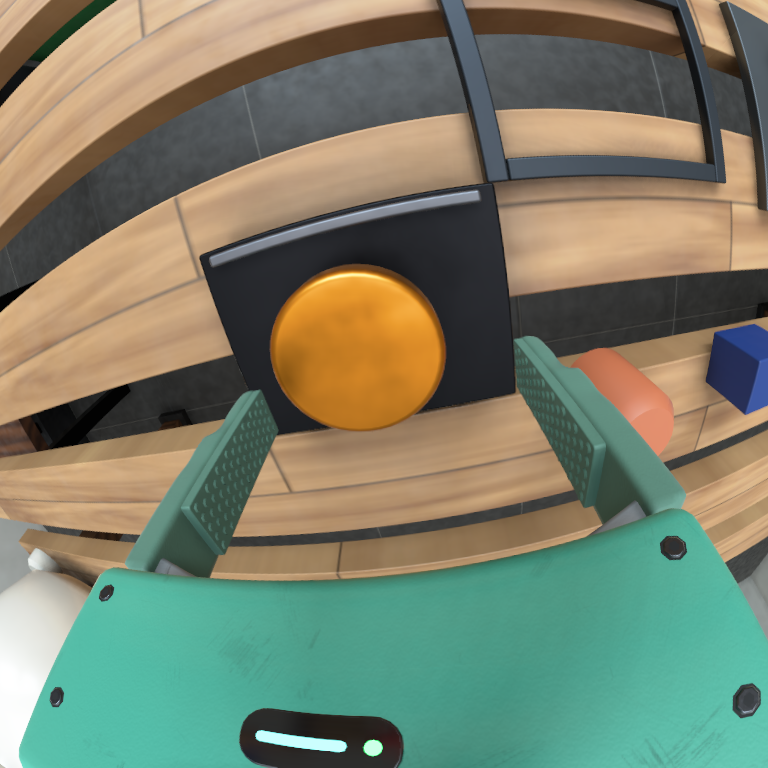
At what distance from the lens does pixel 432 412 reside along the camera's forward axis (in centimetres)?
28.3

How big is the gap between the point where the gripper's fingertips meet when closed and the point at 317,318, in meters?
0.042

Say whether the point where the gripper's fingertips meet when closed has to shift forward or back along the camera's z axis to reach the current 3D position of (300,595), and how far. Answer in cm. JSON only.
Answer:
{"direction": "back", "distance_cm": 10.2}

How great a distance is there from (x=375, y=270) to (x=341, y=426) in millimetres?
76

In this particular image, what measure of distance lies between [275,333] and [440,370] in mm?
75

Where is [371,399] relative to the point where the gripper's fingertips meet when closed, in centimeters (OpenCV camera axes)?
(-0.7, 0.5, 2.1)

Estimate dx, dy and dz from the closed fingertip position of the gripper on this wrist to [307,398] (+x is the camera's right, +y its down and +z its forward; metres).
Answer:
(-0.037, 0.005, 0.022)

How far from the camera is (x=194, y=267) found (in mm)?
229

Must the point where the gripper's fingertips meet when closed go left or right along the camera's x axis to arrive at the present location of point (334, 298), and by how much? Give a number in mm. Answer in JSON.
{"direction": "left", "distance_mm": 22}

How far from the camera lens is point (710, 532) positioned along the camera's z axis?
44.3 cm

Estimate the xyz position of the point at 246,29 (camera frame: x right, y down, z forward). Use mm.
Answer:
(-92, -236, 146)

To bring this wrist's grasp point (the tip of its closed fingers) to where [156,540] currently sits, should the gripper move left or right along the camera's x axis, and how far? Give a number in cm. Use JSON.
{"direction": "left", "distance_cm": 6.0}

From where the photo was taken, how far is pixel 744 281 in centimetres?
85.2

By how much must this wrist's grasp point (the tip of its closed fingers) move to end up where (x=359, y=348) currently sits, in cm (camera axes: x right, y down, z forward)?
(-1.2, -1.7, 0.9)

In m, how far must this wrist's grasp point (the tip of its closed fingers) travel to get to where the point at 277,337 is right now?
0.054

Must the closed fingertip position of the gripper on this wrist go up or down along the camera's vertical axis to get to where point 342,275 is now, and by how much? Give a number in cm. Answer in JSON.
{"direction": "up", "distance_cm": 4.6}

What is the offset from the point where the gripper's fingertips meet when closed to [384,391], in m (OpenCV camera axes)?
(-0.001, 0.002, 0.019)

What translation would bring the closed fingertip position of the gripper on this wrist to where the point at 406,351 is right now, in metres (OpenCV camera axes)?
(0.008, -0.016, 0.009)

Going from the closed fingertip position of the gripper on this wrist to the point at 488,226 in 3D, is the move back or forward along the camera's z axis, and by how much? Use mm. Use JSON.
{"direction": "forward", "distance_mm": 28}

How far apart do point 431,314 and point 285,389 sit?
0.075m
